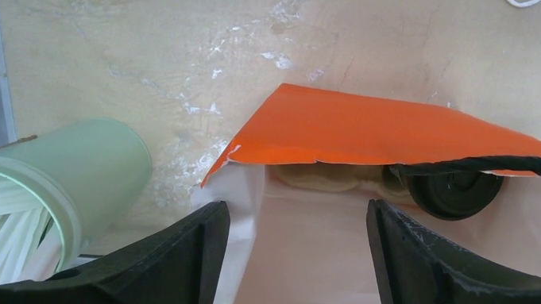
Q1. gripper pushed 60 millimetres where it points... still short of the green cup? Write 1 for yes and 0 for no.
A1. 1

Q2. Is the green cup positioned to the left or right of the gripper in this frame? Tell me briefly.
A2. From what I can see, left.

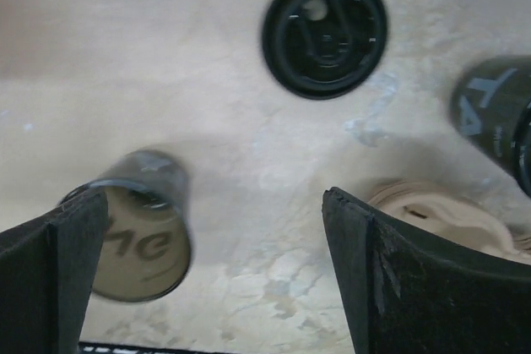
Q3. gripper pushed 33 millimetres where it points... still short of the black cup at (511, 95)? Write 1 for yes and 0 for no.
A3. 1

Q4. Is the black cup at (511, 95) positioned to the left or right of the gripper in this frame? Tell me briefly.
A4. From what I can see, right.

